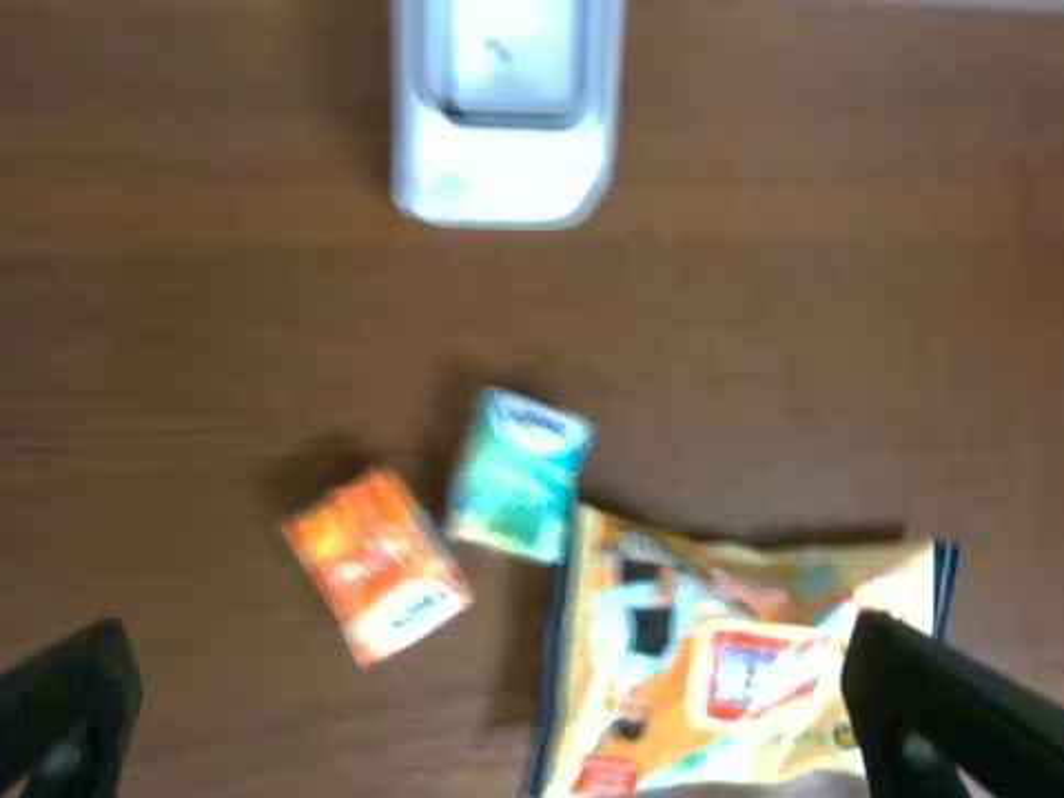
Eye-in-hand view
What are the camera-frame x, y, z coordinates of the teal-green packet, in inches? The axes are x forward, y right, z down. (13.1, 0.6, 0.8)
